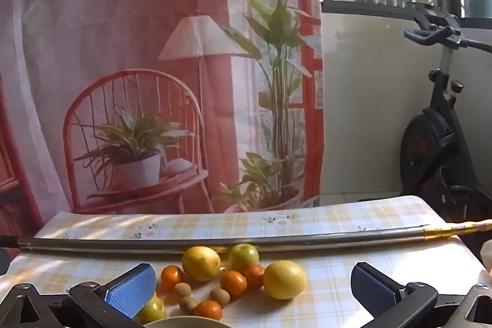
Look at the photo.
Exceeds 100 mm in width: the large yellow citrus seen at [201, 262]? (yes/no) no
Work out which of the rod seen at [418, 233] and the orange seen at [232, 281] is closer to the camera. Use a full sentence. When the rod seen at [418, 233] and the orange seen at [232, 281] are compared by distance to the camera, the closer is the orange.
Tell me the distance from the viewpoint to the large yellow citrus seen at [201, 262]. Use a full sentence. Along the camera's viewing axis, the large yellow citrus seen at [201, 262] is 43.4 cm out.
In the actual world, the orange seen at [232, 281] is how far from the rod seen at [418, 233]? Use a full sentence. The segment joining the orange seen at [232, 281] and the rod seen at [418, 233] has a length of 33.7 cm.
